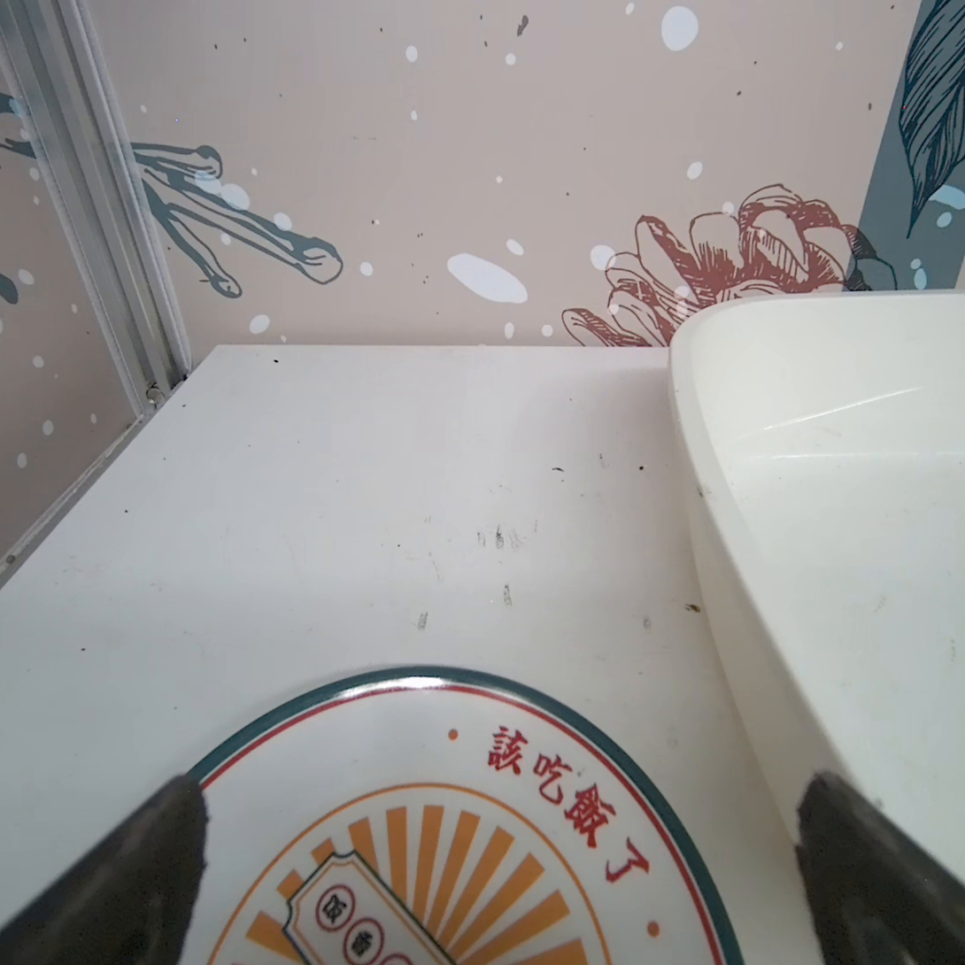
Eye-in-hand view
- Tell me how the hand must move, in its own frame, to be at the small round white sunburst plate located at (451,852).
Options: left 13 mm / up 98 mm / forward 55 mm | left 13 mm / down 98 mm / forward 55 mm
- left 13 mm / down 98 mm / forward 55 mm
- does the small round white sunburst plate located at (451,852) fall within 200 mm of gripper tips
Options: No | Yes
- Yes
